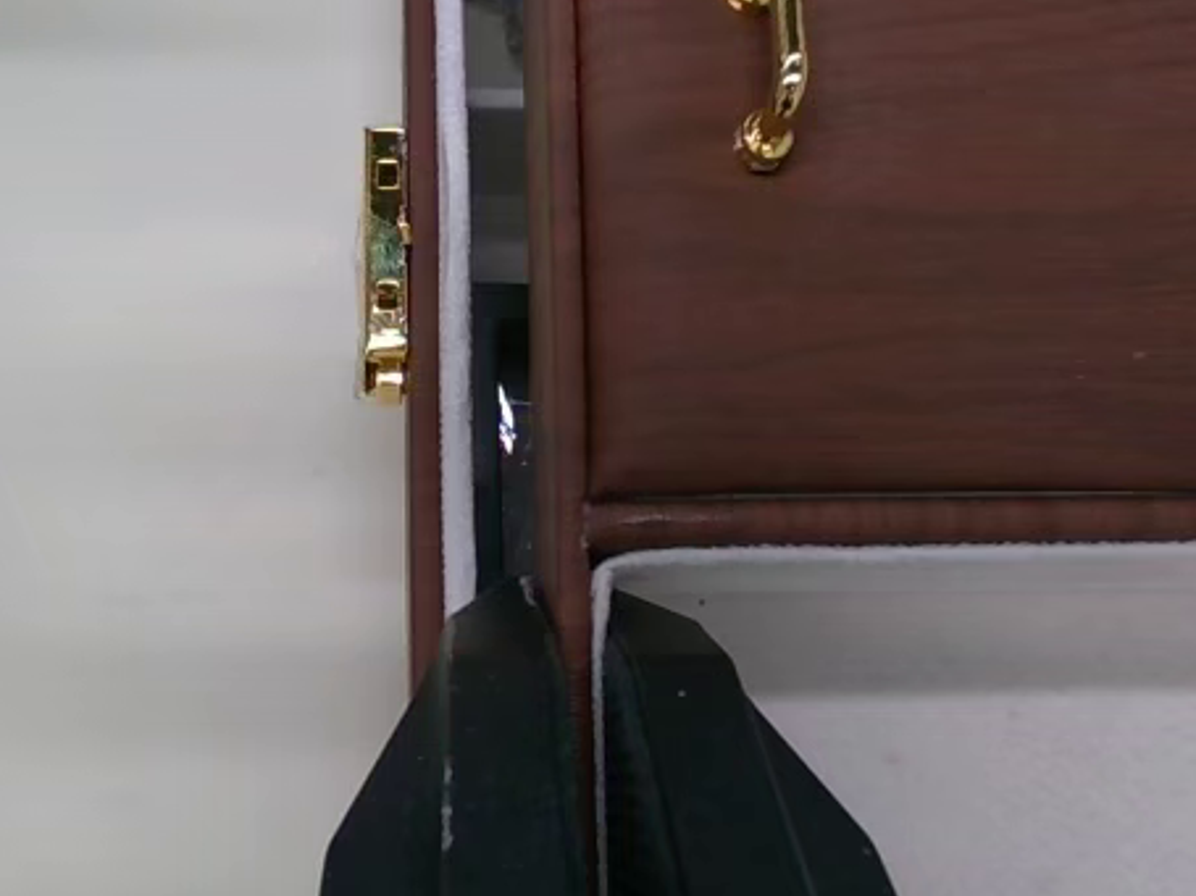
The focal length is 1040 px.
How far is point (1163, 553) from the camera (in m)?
0.108
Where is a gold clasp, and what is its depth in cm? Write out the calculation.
Location: (385, 345)
Endpoints: (382, 403), (391, 130)
Size in pixels = √((391 - 382)² + (403 - 130)²) = 273 px
True size ≈ 3.1 cm
Distance = focal length · true size / size in pixels = 1040 · 3.1 / 273 = 11.8 cm
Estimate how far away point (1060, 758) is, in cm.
10.7
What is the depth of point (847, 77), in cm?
9.5
